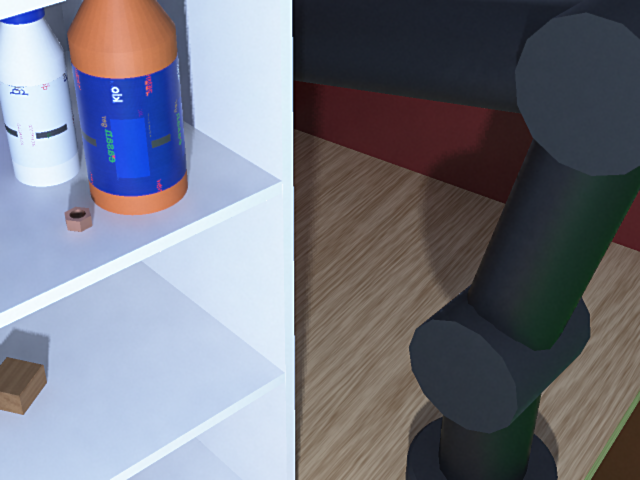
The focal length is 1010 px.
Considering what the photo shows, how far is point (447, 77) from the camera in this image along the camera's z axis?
0.73 meters

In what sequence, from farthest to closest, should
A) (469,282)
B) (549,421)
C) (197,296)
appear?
(469,282) → (549,421) → (197,296)

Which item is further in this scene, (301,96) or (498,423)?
(301,96)

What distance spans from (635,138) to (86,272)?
0.35m

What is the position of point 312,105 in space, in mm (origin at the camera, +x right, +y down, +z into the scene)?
(-11, -199, 1493)

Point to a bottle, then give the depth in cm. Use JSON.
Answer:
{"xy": [36, 101], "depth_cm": 66.6}

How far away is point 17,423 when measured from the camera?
2.529 ft

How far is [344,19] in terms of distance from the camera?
0.80 meters

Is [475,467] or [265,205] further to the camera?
[475,467]

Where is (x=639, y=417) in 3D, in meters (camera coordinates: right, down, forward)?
(0.448, 0.249, 1.419)

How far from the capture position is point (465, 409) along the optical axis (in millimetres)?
843

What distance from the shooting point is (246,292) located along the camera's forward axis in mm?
814

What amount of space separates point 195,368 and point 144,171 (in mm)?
222

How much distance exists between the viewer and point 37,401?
0.79 meters

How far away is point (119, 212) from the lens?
676 millimetres

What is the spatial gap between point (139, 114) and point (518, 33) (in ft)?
0.85

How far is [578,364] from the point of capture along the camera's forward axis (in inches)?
43.90

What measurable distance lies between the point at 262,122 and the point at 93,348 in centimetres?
26.6
